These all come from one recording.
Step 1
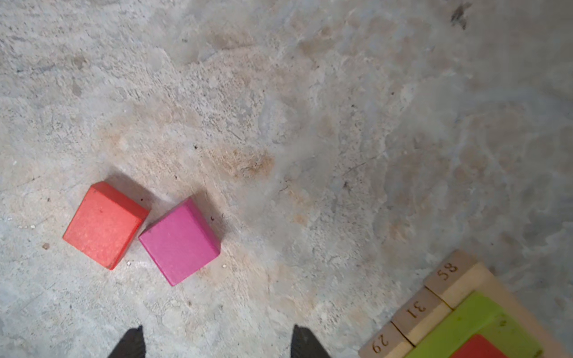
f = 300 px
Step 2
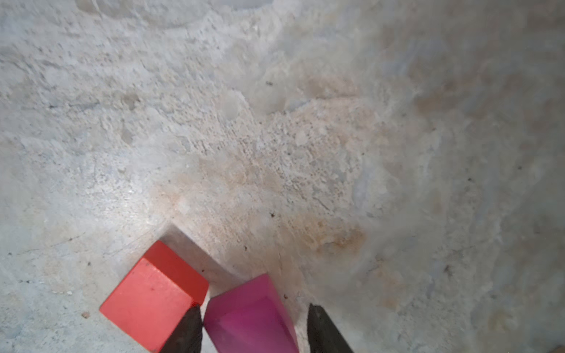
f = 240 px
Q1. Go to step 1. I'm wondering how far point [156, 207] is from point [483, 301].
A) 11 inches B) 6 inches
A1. B

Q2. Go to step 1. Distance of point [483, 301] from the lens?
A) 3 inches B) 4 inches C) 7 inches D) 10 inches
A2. C

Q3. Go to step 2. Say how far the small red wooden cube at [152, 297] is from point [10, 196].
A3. 3 inches.

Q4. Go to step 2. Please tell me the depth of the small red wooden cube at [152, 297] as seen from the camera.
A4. 4 inches.

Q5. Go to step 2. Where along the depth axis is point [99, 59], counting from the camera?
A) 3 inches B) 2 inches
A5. A

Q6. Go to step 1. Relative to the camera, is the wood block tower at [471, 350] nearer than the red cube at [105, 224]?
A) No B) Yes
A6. A

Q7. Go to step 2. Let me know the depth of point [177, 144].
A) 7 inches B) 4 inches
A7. B

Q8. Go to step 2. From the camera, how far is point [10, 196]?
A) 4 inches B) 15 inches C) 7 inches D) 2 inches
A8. A

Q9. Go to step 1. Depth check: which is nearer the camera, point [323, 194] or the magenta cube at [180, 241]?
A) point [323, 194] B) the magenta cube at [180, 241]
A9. B

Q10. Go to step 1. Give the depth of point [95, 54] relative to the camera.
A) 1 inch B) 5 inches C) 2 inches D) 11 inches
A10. B

